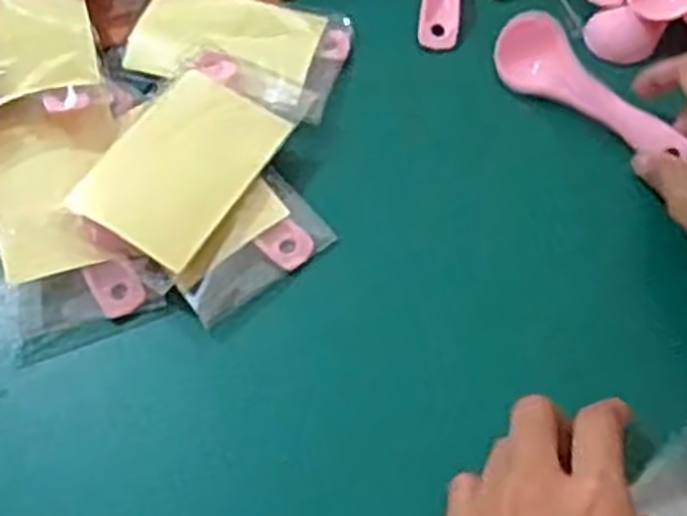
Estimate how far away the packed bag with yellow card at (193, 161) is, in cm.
43.6
